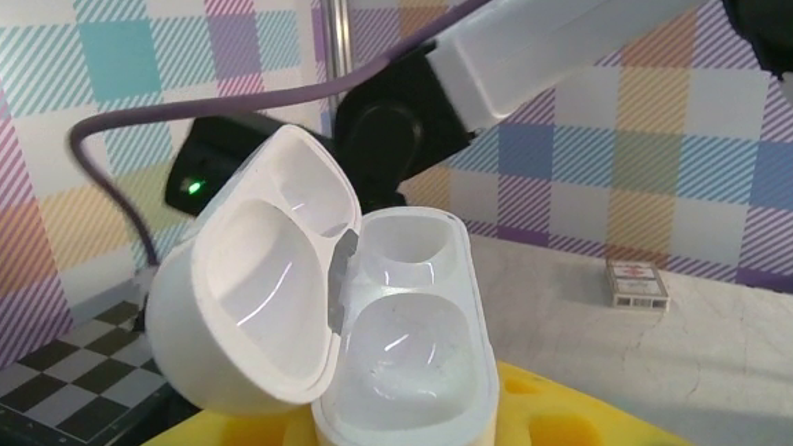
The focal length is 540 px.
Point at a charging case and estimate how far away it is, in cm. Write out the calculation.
Location: (404, 397)
Endpoints: (196, 223), (493, 424)
Size in pixels = √((493 − 196)² + (424 − 223)²) = 359 px
True size ≈ 3.8 cm
Depth = focal length × true size / size in pixels = 540 × 3.8 / 359 = 5.7 cm
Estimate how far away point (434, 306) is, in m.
0.072
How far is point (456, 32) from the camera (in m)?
0.270
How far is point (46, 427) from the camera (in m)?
0.422
